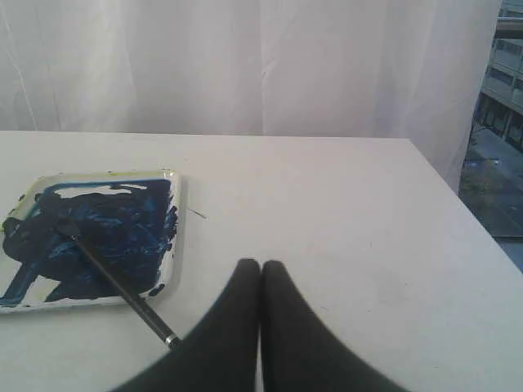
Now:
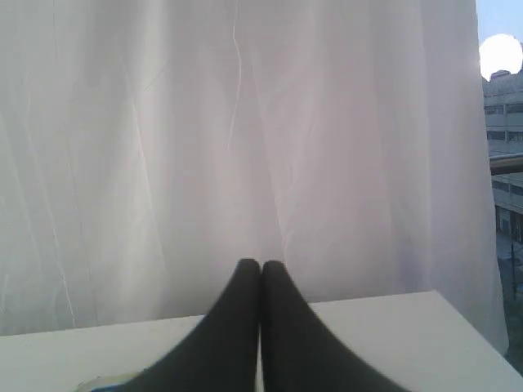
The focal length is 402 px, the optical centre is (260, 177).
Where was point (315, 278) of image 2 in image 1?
[289, 115]
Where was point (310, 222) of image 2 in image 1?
[295, 54]
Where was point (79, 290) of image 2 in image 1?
[39, 93]
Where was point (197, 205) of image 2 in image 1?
[171, 14]
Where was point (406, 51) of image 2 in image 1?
out of view
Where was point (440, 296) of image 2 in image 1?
[408, 144]
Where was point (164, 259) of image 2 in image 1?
[132, 72]
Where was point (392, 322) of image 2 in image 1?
[358, 162]
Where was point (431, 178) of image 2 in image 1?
[434, 20]
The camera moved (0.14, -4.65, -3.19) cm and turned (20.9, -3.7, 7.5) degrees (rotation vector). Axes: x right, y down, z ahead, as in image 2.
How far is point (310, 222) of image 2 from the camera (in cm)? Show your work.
In image 1: (295, 54)
Lens distortion: small
Corrected for the turn = (295, 54) rotated by (-20.9, 3.7, -7.5) degrees = (313, 199)
Disparity in y = 199 - 222 = -23 px
Pixels from centre = 199 - 177 = 22 px
Depth = (focal length * move down - pixels from centre * move ahead) / disparity = (402 * (-4.65) - 22 * (-3.19)) / (-23) = (-1869.3 - (-70.18)) / (-23) = -1799.12 / (-23) = 78.2 cm
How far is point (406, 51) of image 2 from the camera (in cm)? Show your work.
In image 1: out of view, so can't triangulate
Depth ≈ 69.3 cm
